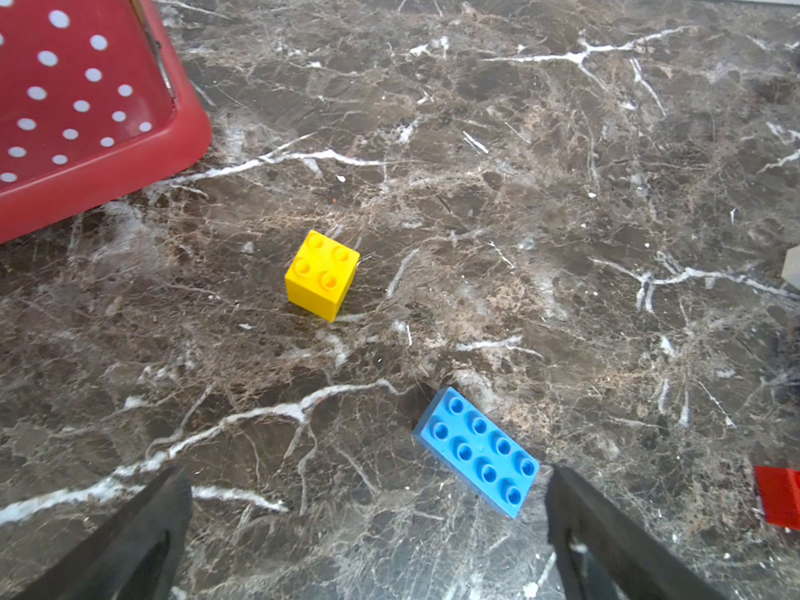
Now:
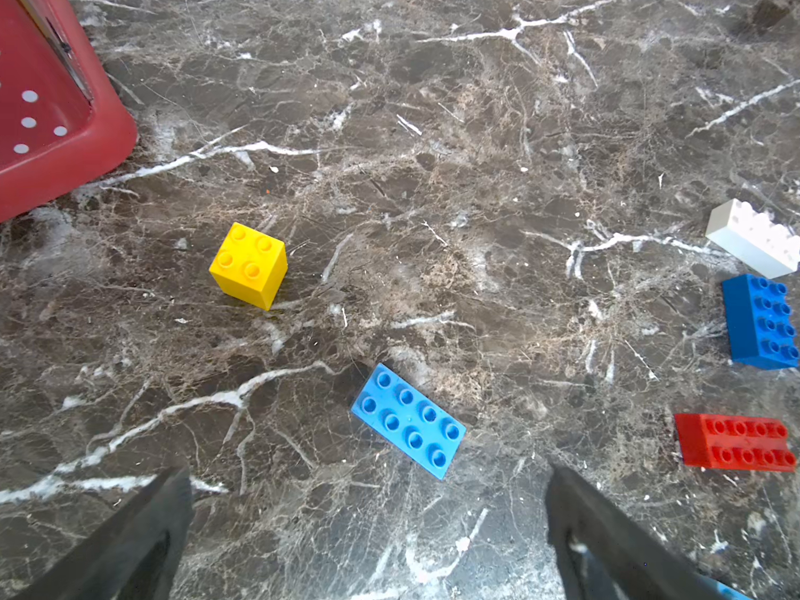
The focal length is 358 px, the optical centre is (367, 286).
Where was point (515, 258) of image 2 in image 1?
[584, 286]
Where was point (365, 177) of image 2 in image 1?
[431, 192]
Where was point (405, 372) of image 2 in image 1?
[471, 398]
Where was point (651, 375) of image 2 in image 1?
[728, 421]
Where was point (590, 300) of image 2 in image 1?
[662, 336]
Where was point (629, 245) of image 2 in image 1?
[701, 281]
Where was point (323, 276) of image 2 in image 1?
[388, 291]
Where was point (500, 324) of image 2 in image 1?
[569, 354]
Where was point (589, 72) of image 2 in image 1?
[657, 101]
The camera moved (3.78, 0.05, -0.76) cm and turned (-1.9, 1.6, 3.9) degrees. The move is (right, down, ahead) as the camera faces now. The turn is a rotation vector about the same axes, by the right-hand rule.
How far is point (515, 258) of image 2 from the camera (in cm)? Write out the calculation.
Same point in image 1: (584, 286)
Lens distortion: small
Corrected for the turn = (584, 286) rotated by (1.9, -1.6, -3.9) degrees = (570, 260)
Disparity in x = 570 - 515 = 55 px
Pixels from centre = 570 - 367 = 203 px
Depth = (focal length * move right - pixels from centre * move ahead) / disparity = (358 * 3.78 - 203 * (-0.76)) / 55 = (1353.24 - (-154.28)) / 55 = 1507.52 / 55 = 27.4 cm
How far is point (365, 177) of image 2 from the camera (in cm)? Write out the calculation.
Same point in image 1: (431, 192)
Lens distortion: small
Corrected for the turn = (431, 192) rotated by (1.9, -1.6, -3.9) degrees = (414, 176)
Disparity in x = 414 - 365 = 49 px
Pixels from centre = 414 - 367 = 47 px
Depth = (focal length * move right - pixels from centre * move ahead) / disparity = (358 * 3.78 - 47 * (-0.76)) / 49 = (1353.24 - (-35.72)) / 49 = 1388.96 / 49 = 28.3 cm
